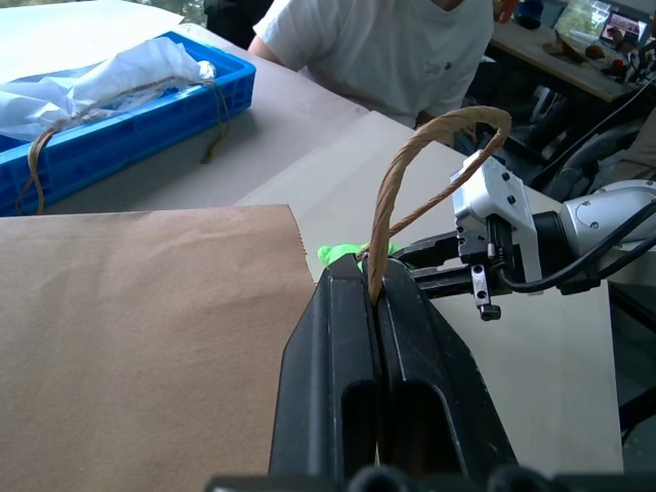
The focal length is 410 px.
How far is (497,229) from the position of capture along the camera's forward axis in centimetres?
22.7

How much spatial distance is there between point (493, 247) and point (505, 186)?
0.138ft

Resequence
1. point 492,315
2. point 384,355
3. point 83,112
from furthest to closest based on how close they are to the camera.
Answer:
point 83,112 → point 492,315 → point 384,355

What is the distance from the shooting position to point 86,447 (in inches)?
4.63

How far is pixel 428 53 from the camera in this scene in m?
0.820

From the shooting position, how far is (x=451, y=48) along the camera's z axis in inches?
32.54

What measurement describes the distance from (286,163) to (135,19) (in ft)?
0.708

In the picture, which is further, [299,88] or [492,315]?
[299,88]

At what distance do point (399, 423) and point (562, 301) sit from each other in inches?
17.21

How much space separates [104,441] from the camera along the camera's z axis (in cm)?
11.9

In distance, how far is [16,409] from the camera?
0.122 meters

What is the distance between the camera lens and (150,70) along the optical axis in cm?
39.8

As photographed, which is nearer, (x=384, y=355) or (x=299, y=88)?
(x=384, y=355)

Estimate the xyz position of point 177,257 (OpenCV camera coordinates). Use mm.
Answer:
(-61, 4, 165)

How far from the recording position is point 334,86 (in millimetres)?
826

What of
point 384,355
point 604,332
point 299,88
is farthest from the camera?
point 299,88

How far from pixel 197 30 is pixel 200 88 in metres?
0.368

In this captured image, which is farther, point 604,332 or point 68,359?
point 604,332

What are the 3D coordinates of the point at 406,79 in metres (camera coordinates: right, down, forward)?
(0.167, -0.357, 0.853)

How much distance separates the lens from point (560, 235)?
255 millimetres

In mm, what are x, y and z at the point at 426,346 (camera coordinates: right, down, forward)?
(16, 16, 64)

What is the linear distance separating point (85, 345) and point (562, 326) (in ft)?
1.356

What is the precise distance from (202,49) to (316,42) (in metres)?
0.301
